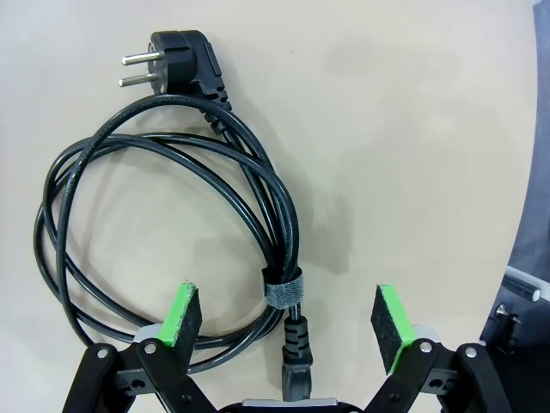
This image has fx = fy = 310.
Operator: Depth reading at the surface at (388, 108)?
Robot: roughly 16.4 cm
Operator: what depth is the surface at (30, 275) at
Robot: roughly 16.2 cm
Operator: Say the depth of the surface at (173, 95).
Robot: roughly 13.3 cm
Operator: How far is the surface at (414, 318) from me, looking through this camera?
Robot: roughly 18.0 cm
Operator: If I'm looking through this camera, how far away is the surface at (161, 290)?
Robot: roughly 16.8 cm
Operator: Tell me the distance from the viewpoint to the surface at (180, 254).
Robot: roughly 16.6 cm
